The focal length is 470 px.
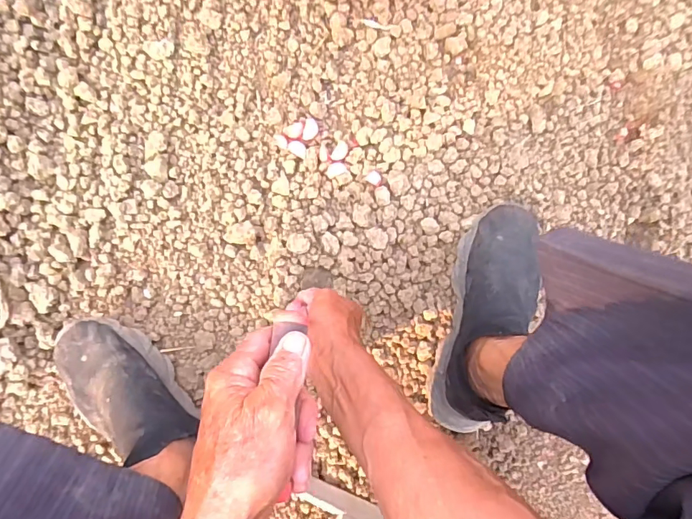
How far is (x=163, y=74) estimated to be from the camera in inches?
23.89

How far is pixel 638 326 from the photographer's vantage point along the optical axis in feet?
1.113

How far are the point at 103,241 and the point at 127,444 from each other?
24.7 centimetres

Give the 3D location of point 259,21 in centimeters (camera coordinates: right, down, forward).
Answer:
(-11.5, -31.8, 62.8)

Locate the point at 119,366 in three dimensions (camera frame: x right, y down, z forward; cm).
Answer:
(-24.6, 11.7, 51.1)

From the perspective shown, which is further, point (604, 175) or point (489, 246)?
point (604, 175)

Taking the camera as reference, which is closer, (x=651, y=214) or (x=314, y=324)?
(x=314, y=324)

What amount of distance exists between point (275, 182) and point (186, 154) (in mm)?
118

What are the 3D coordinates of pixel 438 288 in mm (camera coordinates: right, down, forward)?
(121, 38, 617)

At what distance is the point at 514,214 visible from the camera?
1.861 feet

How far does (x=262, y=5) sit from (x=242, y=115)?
6.11 inches

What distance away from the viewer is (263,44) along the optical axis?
62.5 centimetres

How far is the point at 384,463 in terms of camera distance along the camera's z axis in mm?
339

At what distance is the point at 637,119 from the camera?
0.663 metres

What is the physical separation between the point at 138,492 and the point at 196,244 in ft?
0.949

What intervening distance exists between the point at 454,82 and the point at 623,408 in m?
0.484

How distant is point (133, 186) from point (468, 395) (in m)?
0.470

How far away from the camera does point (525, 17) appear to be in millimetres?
653

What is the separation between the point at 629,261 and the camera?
0.323 m

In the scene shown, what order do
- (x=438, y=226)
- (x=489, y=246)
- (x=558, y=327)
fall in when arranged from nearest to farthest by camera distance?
(x=558, y=327) → (x=489, y=246) → (x=438, y=226)

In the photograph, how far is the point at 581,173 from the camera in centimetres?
64.9

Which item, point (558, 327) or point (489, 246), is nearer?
point (558, 327)

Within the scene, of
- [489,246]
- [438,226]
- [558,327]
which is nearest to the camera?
[558,327]
